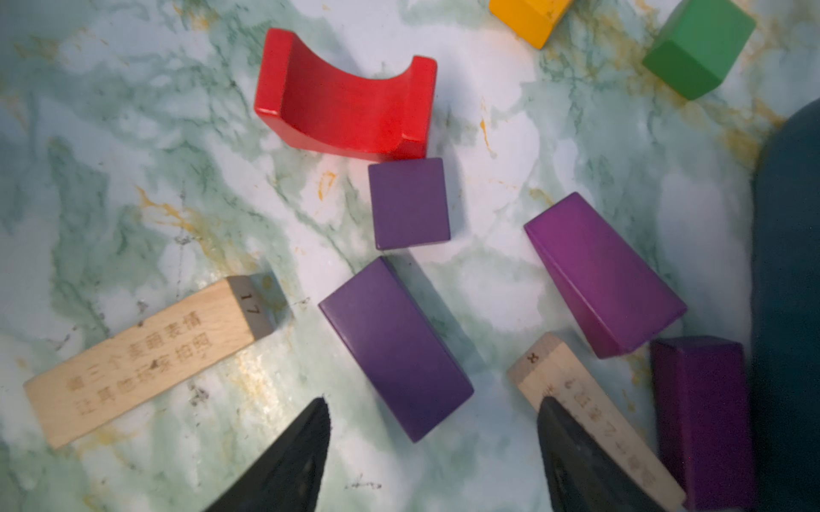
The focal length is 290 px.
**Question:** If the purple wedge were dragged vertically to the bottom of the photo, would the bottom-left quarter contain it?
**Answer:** no

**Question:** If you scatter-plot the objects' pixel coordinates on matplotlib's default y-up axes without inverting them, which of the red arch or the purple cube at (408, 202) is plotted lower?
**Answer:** the red arch

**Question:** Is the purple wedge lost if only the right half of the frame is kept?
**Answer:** no

